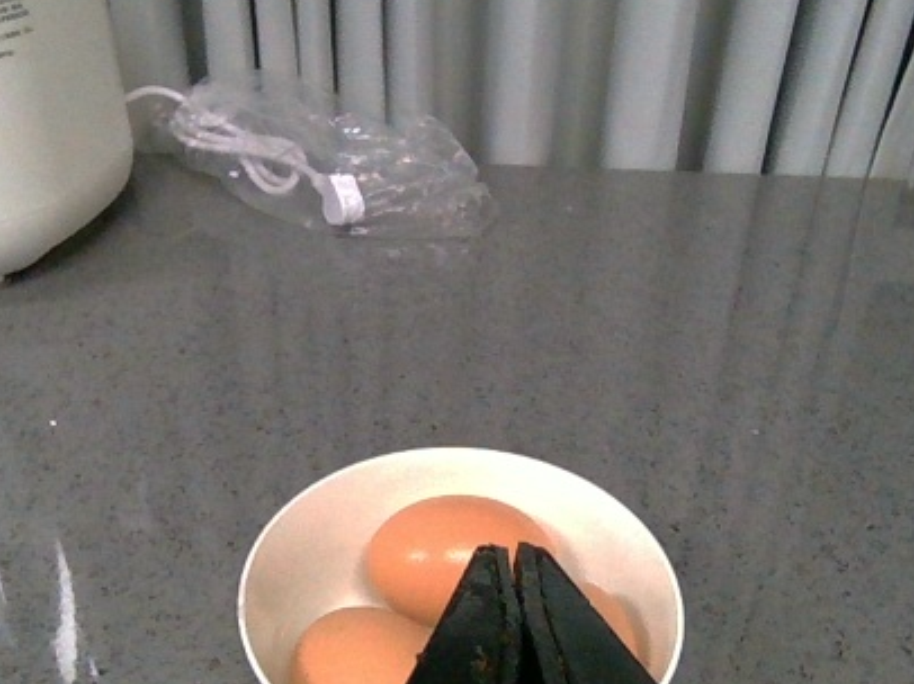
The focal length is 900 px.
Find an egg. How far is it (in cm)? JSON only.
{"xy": [419, 552], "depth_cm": 26.2}
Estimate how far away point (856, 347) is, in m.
0.45
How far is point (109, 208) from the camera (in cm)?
60.1
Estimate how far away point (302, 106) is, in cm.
61.4
